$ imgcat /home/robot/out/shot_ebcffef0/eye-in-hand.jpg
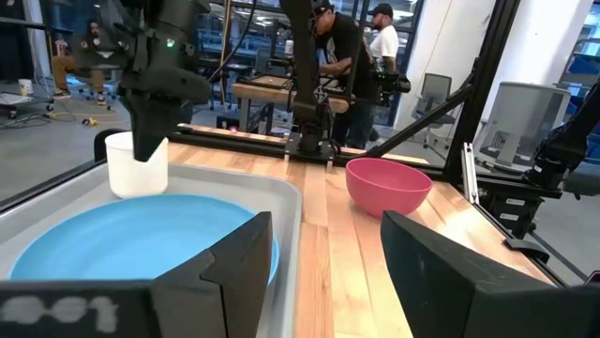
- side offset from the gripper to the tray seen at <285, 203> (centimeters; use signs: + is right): -4.1
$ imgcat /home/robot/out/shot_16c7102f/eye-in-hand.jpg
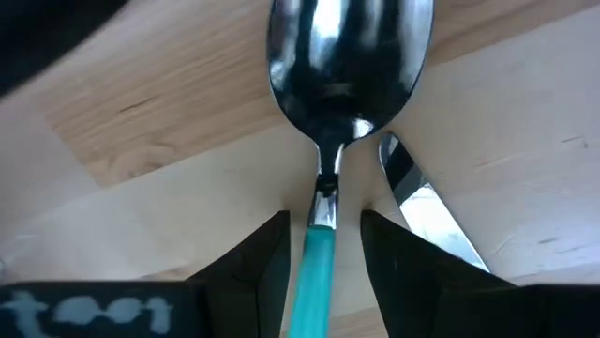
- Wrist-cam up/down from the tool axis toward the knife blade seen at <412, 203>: up
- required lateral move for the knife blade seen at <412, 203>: right
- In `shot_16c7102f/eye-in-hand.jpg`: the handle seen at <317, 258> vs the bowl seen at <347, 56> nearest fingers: handle
